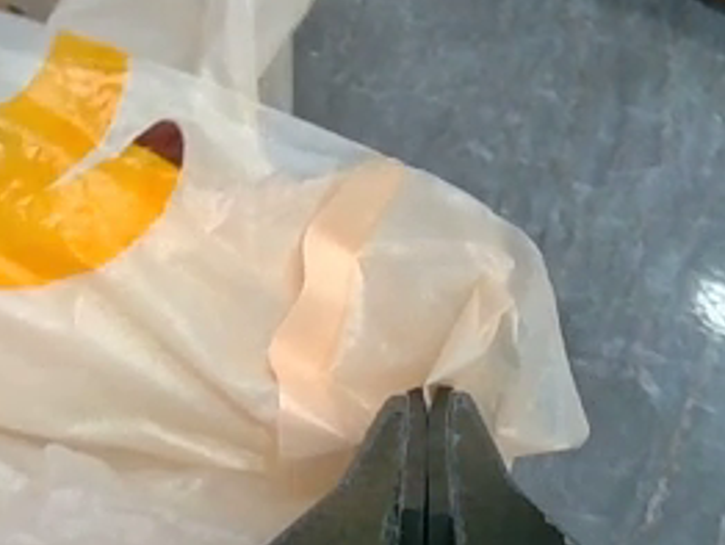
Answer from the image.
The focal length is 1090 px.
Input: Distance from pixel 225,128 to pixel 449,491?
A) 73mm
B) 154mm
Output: A
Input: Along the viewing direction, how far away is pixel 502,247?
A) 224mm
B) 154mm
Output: B
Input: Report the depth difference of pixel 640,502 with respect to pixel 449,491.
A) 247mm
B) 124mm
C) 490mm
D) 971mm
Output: A
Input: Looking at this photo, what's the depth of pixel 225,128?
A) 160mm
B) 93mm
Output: A
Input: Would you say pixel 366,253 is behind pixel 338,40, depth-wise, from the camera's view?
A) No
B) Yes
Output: A
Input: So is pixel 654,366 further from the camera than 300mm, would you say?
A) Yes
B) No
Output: A
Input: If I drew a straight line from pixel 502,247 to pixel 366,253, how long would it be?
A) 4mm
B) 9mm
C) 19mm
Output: C
